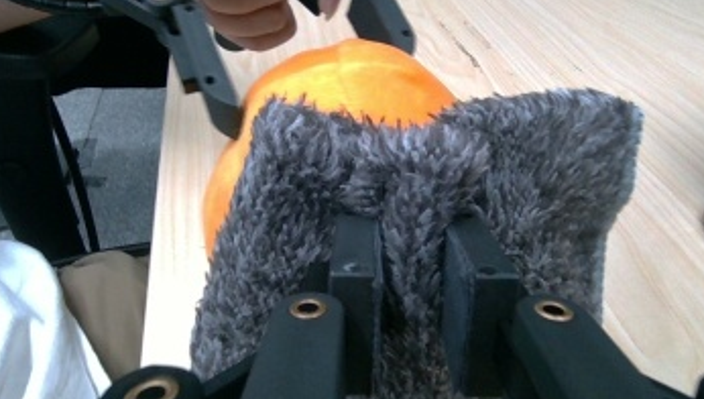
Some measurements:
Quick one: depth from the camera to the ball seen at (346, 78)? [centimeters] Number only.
14.0
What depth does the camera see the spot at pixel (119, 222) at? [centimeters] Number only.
116.5
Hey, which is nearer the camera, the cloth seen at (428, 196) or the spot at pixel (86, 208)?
cloth seen at (428, 196)
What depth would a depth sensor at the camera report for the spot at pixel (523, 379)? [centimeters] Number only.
6.6
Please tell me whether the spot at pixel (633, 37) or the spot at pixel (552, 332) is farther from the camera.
spot at pixel (633, 37)
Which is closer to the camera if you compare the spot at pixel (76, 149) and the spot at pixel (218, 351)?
spot at pixel (218, 351)
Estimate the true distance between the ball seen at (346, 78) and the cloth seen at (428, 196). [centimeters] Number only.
6.7
